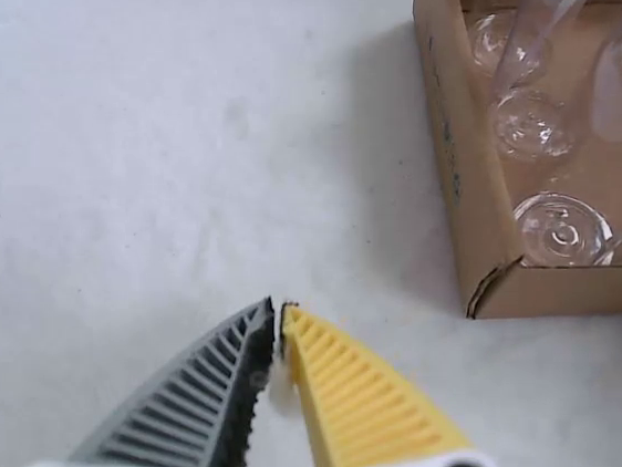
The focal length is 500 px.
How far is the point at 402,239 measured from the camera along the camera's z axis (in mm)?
183

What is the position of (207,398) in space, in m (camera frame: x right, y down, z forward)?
(-0.020, 0.032, 0.098)

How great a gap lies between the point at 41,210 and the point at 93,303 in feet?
0.163

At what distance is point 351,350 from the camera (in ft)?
0.383

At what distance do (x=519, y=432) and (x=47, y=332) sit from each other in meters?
0.161

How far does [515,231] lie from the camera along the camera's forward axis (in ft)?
0.436

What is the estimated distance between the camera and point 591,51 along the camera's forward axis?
213 millimetres

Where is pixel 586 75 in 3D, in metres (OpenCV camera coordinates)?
(0.114, -0.065, 0.208)

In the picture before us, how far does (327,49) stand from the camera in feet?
0.742

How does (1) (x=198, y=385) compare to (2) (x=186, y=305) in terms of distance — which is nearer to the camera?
(1) (x=198, y=385)

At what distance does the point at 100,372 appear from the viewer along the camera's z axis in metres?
0.171

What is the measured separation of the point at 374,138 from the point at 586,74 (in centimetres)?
9.2

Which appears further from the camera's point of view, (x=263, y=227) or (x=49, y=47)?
(x=49, y=47)

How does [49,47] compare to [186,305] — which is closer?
[186,305]

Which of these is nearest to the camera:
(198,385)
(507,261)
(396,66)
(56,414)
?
(198,385)

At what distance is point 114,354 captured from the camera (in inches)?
6.83

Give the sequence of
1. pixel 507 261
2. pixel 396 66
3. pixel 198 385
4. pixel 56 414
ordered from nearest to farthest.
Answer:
pixel 198 385
pixel 507 261
pixel 56 414
pixel 396 66

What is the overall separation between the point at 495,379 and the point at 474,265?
0.037m

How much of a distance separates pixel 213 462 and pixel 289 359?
0.045 metres

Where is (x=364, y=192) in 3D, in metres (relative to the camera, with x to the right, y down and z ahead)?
(0.021, -0.016, 0.193)

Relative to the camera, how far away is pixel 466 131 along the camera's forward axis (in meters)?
0.158

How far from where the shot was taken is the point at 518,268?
0.132 m

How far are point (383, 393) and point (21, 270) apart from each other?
0.154m
